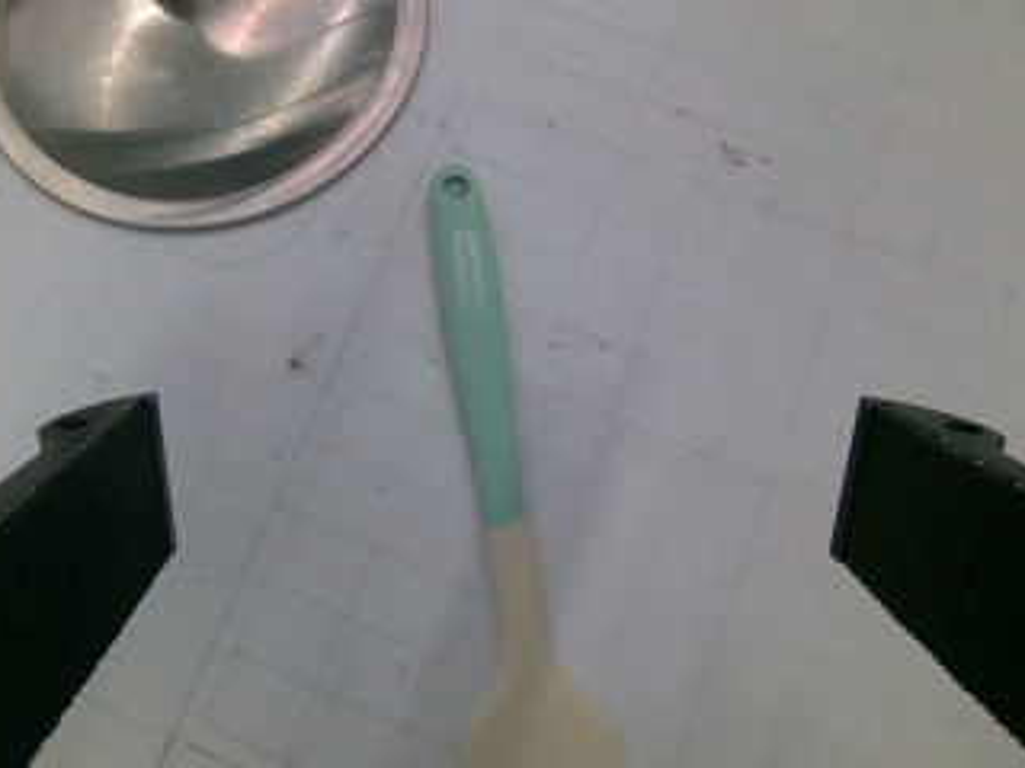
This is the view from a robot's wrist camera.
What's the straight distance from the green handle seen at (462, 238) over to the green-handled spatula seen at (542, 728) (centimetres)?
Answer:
Around 13.6 centimetres
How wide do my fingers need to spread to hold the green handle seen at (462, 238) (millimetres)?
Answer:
Around 17 millimetres
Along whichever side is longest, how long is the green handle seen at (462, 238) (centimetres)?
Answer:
Around 10.6 centimetres
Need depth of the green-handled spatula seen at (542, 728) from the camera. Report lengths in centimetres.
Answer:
Around 18.1 centimetres
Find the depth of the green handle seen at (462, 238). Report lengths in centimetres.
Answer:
Around 20.5 centimetres
